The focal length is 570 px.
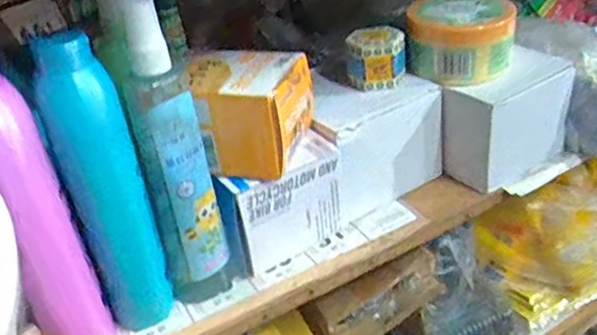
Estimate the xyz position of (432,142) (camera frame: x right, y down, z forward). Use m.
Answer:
(0.122, -0.023, 0.512)

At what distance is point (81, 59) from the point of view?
329 millimetres

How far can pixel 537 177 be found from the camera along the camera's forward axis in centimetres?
50.8

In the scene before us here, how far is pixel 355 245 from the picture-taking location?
0.46 m

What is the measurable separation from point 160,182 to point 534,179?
33.0 cm

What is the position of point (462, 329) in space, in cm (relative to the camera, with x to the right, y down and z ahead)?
(18.9, 18.7, 65.4)

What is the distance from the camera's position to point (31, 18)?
1.618 ft

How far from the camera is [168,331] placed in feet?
1.34

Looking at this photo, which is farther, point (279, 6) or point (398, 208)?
point (279, 6)

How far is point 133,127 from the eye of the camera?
36.5cm

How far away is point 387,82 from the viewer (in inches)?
19.36

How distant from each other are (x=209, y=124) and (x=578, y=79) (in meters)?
0.34

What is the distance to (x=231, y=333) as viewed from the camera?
411mm

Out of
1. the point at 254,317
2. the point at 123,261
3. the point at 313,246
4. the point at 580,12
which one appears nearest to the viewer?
the point at 123,261

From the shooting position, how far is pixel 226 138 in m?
0.39

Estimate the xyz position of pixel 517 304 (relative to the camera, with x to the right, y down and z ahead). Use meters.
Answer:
(0.274, 0.171, 0.706)

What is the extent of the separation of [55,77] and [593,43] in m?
0.46

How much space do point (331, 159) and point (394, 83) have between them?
0.10 metres

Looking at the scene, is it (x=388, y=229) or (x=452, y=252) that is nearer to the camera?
(x=388, y=229)

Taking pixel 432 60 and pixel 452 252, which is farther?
pixel 452 252

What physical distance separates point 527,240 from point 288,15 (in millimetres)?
428

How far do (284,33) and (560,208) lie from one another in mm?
416

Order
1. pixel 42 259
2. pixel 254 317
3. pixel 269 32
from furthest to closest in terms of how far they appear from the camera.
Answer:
pixel 269 32
pixel 254 317
pixel 42 259
